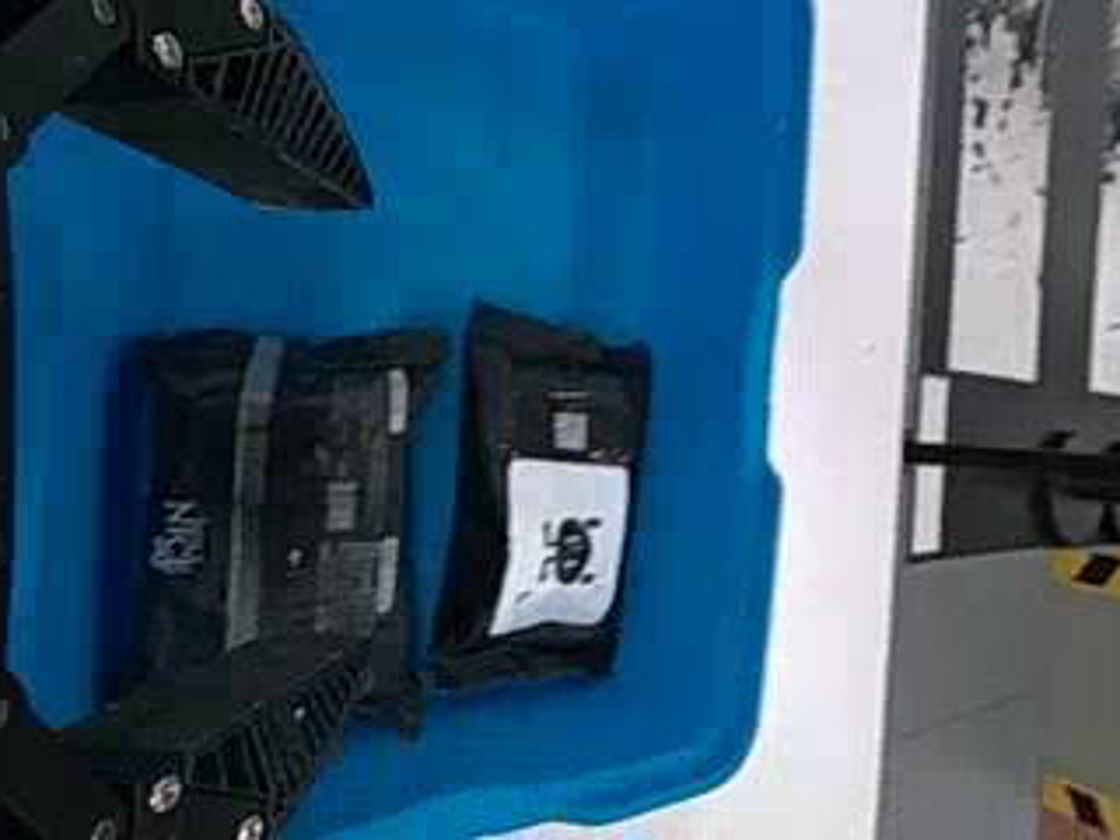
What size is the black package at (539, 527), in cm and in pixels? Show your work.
Actual size: about 13.8 cm
Edges: (521, 676), (563, 332)
Size in pixels = sqrt((563 - 521)^2 + (676 - 332)^2) = 347 px
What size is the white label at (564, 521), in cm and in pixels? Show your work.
Actual size: about 6.1 cm
Edges: (554, 621), (571, 464)
Size in pixels = sqrt((571 - 554)^2 + (621 - 464)^2) = 158 px
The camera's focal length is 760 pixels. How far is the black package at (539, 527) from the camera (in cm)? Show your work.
Distance from the camera = focal length * actual size / size in pixels = 760 * 13.8 / 347 = 30.2 cm
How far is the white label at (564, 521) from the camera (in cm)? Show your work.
Distance from the camera = focal length * actual size / size in pixels = 760 * 6.1 / 158 = 29.3 cm
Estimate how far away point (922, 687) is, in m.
1.800
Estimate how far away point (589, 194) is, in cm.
32.2
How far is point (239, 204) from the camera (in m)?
0.244
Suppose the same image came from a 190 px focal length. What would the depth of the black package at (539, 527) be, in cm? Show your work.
Distance from the camera = focal length * actual size / size in pixels = 190 * 13.8 / 347 = 7.6 cm
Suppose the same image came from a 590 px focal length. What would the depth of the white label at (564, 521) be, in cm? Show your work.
Distance from the camera = focal length * actual size / size in pixels = 590 * 6.1 / 158 = 22.8 cm
